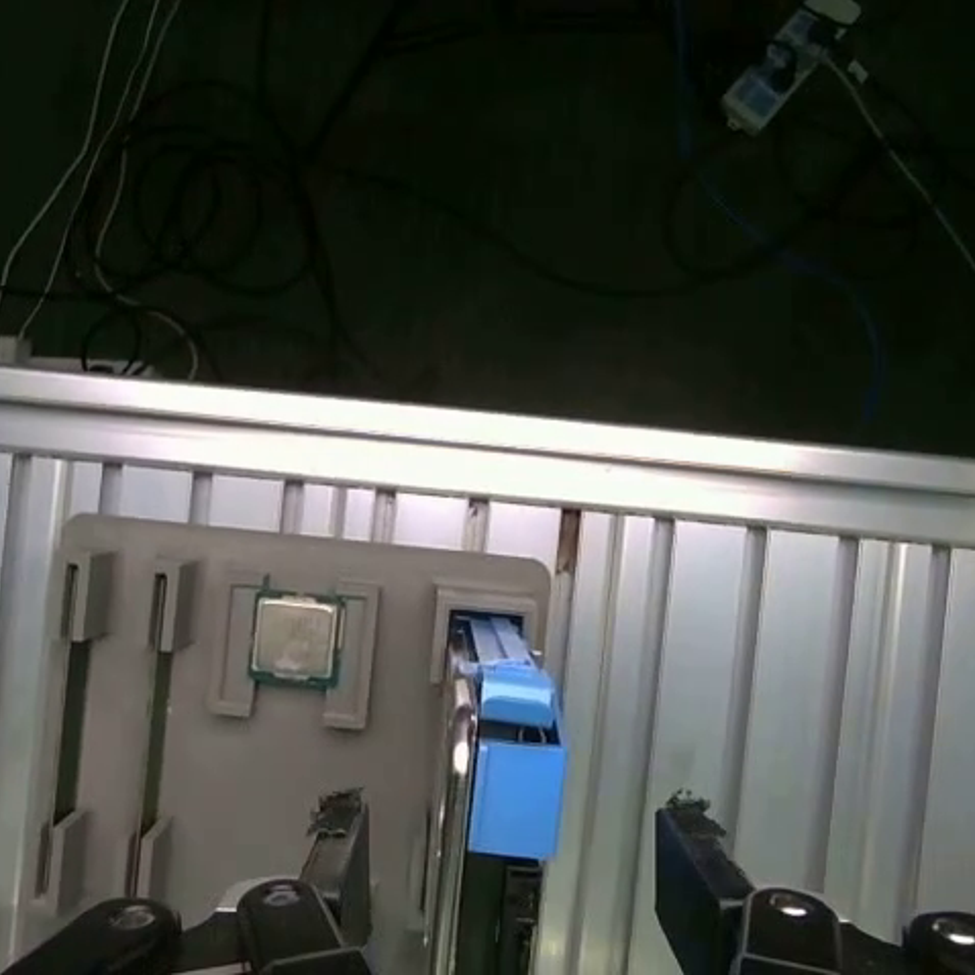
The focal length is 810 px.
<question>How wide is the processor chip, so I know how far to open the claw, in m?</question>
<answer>0.034</answer>
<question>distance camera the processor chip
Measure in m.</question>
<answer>0.325</answer>
